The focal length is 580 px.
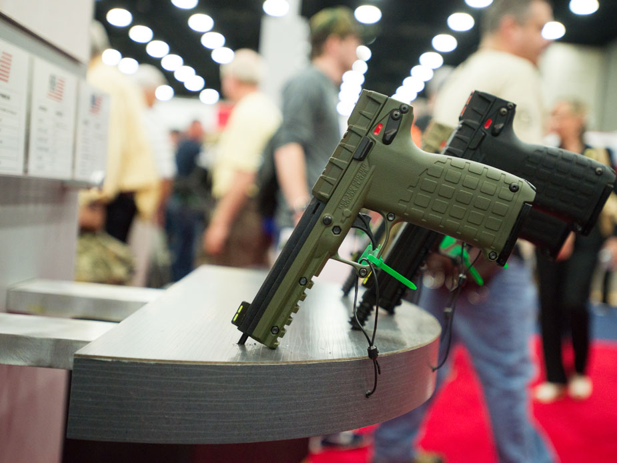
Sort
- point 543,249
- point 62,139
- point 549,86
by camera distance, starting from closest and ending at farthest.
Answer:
point 543,249
point 62,139
point 549,86

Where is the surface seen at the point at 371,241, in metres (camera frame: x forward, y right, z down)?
(0.87, 0.09, 0.01)

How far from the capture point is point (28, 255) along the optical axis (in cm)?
141

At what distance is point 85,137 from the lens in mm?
1499

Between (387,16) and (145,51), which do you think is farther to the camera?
(145,51)

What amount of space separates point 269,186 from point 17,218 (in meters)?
1.25

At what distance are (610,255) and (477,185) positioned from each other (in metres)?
5.69

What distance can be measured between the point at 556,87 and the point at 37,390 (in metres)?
8.29

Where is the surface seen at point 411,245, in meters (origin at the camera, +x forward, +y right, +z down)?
(1.05, 0.18, 0.03)

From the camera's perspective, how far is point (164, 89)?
16.5 m

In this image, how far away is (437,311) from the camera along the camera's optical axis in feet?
6.70

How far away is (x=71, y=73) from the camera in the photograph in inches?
59.2

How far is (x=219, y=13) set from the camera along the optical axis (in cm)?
968

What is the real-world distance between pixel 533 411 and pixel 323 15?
2391mm

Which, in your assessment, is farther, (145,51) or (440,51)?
(145,51)

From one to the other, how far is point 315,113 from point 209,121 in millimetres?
10215

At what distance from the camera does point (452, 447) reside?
104 inches

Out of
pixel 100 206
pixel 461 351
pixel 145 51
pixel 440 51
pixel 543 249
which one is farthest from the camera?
pixel 145 51

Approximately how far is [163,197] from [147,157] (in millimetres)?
1149

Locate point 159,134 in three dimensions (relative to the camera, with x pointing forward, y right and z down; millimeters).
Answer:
(3752, -971, -631)

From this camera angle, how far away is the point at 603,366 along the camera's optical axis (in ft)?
14.0

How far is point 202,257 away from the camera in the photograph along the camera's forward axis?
3124 mm

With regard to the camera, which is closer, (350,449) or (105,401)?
(105,401)
